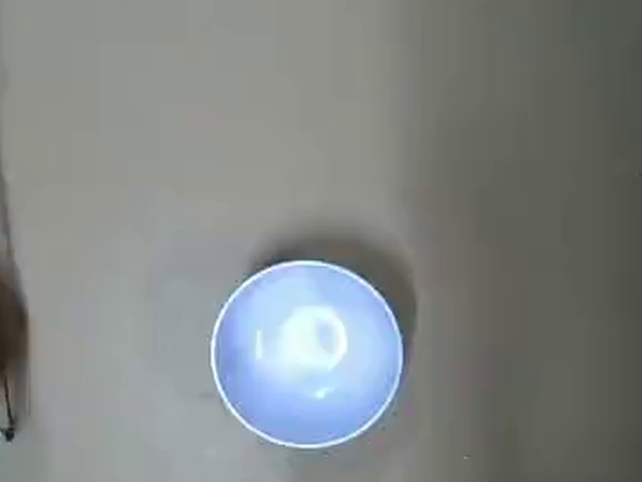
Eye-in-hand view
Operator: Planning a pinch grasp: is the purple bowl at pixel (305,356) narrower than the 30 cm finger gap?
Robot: Yes.
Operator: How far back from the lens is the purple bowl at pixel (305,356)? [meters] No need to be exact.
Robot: 0.53 m.
